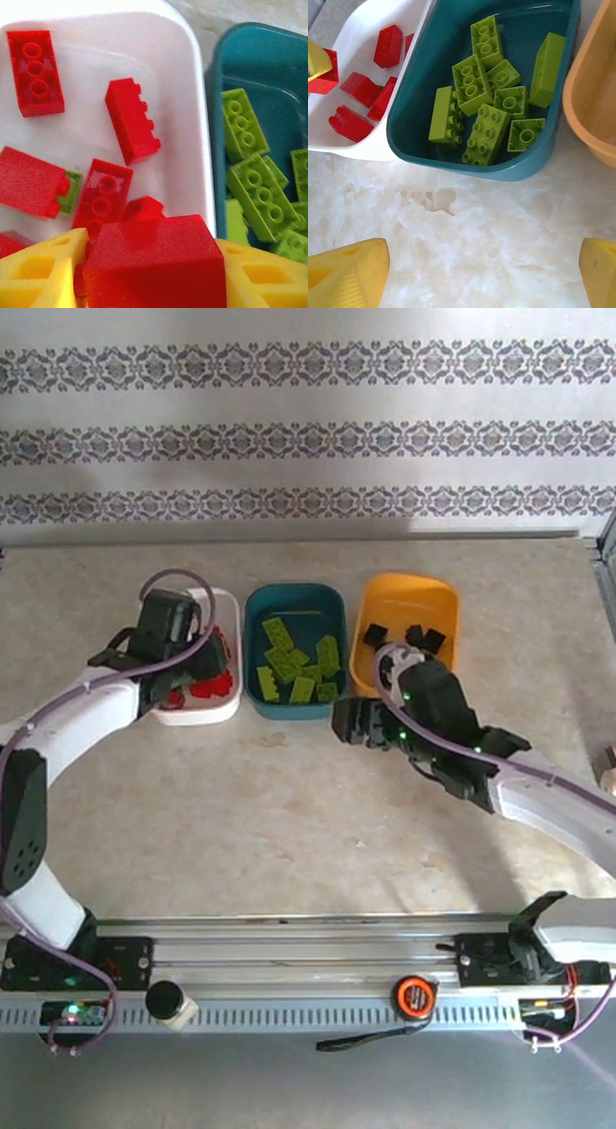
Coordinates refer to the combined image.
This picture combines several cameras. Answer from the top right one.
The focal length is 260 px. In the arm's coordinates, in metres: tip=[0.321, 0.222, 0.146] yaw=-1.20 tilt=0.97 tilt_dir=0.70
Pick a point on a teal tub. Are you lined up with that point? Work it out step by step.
Teal tub: at (535, 167)
Spot straight below the gripper: (554, 265)
Offset right in the image ≈ -0.002 m
Offset up in the image ≈ 0.074 m
Image right, in the arm's axes = (cos(yaw), sin(yaw)) = (cos(-1.20), sin(-1.20)) = (0.362, -0.932)
Image up, in the arm's axes = (-sin(yaw), cos(yaw)) = (0.932, 0.362)
Move = offset right × image right + offset up × image up = -0.002 × (0.362, -0.932) + 0.074 × (0.932, 0.362) = (0.068, 0.029) m
Goal = tip + move = (0.321, 0.222) + (0.068, 0.029) = (0.389, 0.251) m
Length of the move = √(0.068² + 0.029²) = 0.074 m
Lined up (within 0.02 m)? 0.074 ≥ 0.02, so no
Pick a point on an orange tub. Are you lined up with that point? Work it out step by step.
Orange tub: at (600, 127)
Spot straight below the gripper: (554, 265)
Offset right in the image ≈ 0.055 m
Offset up in the image ≈ 0.111 m
Image right, in the arm's axes = (cos(yaw), sin(yaw)) = (cos(-1.20), sin(-1.20)) = (0.362, -0.932)
Image up, in the arm's axes = (-sin(yaw), cos(yaw)) = (0.932, 0.362)
Move = offset right × image right + offset up × image up = 0.055 × (0.362, -0.932) + 0.111 × (0.932, 0.362) = (0.123, -0.011) m
Goal = tip + move = (0.321, 0.222) + (0.123, -0.011) = (0.444, 0.211) m
Length of the move = √(0.123² + (-0.011)²) = 0.123 m
Lined up (within 0.02 m)? 0.123 ≥ 0.02, so no
